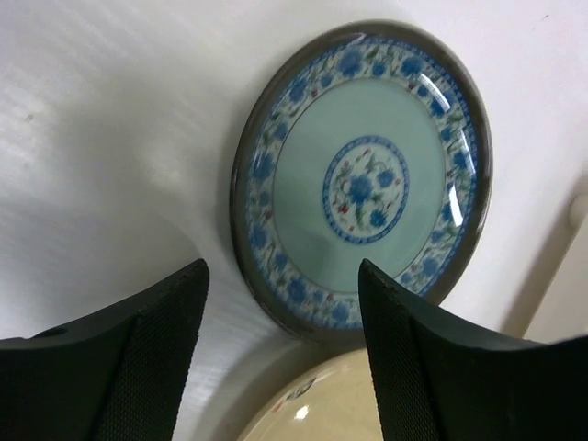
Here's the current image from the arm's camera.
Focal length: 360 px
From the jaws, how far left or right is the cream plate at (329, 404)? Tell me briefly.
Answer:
Roughly 2.6 centimeters to the right for the cream plate at (329, 404).
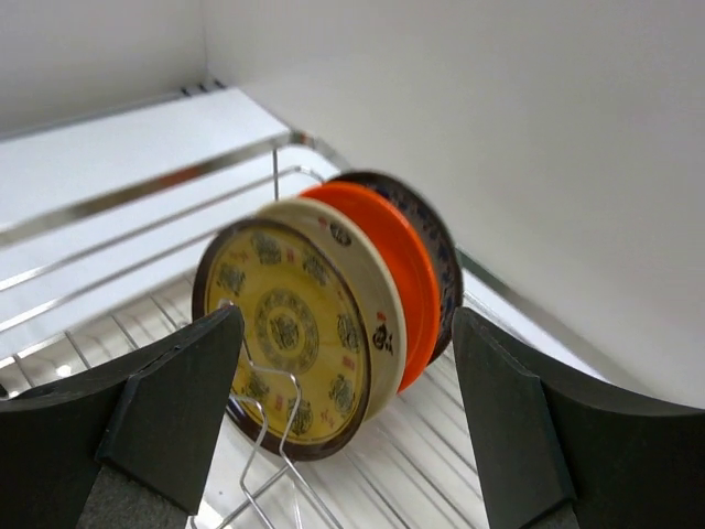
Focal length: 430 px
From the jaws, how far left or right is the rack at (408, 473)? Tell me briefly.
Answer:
Roughly 3.8 centimeters to the right for the rack at (408, 473).
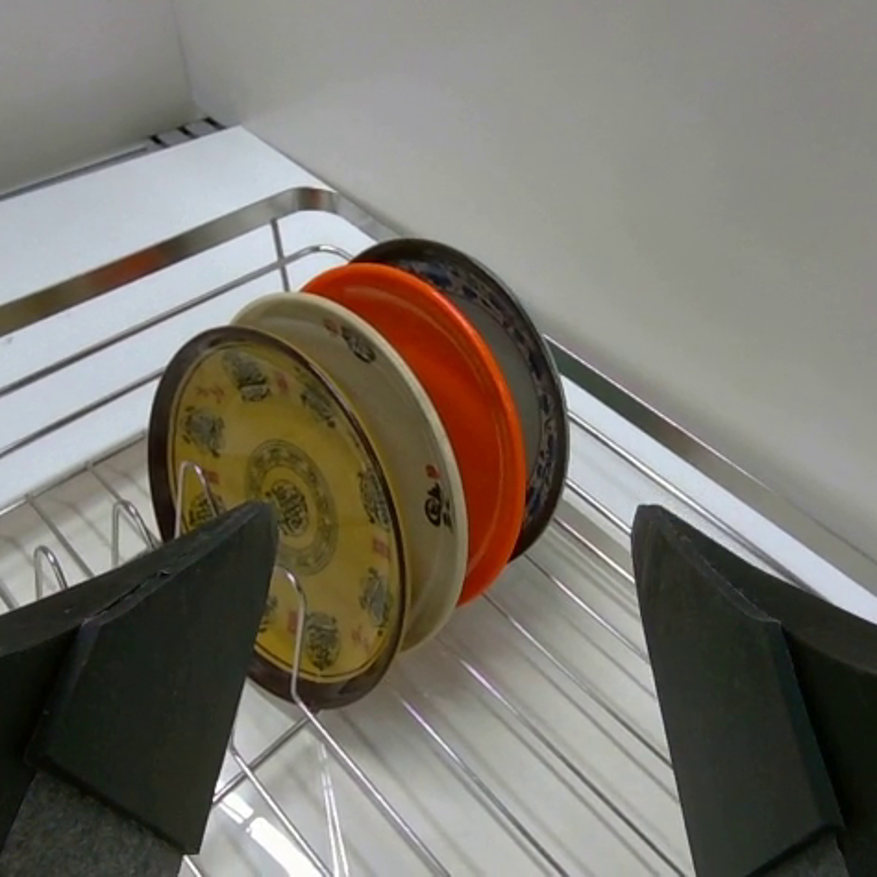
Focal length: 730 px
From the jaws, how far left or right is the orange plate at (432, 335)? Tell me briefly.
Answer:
Roughly 1.3 centimeters to the left for the orange plate at (432, 335).
